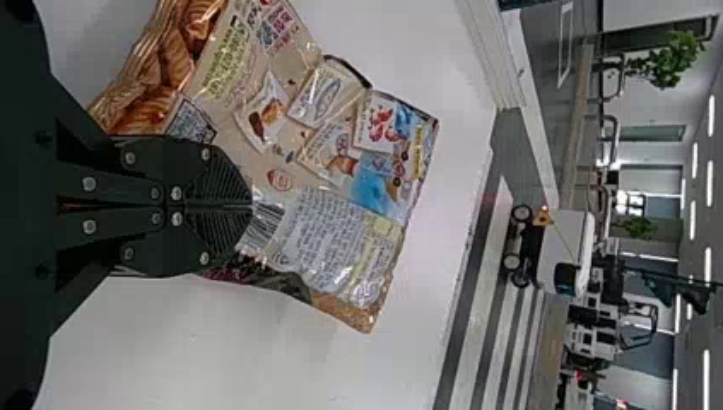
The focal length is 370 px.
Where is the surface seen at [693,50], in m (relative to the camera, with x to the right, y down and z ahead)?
(5.734, -2.679, 6.290)

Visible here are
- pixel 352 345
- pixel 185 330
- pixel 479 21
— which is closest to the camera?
pixel 185 330

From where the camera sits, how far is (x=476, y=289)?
299.9 cm

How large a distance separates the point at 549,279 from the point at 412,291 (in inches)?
133.09

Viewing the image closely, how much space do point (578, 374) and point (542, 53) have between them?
22.283 feet

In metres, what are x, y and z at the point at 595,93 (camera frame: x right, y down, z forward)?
(5.142, -2.462, 8.009)

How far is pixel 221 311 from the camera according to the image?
230mm

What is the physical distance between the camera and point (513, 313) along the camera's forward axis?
4.11m

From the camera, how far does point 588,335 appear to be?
25.331ft

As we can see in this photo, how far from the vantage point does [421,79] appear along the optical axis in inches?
16.58

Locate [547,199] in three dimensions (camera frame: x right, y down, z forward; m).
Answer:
(2.659, -0.085, 5.245)

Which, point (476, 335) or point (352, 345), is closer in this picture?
point (352, 345)

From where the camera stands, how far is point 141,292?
191mm

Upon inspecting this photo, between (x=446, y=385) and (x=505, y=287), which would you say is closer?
(x=446, y=385)

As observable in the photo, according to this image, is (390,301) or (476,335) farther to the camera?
(476,335)

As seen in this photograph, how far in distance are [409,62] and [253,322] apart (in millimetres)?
301

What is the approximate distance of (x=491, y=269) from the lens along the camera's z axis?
3.28 metres

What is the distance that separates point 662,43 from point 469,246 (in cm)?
810.1

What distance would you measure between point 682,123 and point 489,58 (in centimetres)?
1271.6

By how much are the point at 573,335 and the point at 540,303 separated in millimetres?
3262

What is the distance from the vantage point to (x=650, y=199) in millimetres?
11529

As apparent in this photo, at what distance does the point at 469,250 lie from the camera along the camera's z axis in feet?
9.10

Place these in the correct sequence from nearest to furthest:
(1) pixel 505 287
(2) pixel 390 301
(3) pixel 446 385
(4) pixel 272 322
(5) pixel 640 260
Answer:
(4) pixel 272 322 → (2) pixel 390 301 → (3) pixel 446 385 → (1) pixel 505 287 → (5) pixel 640 260
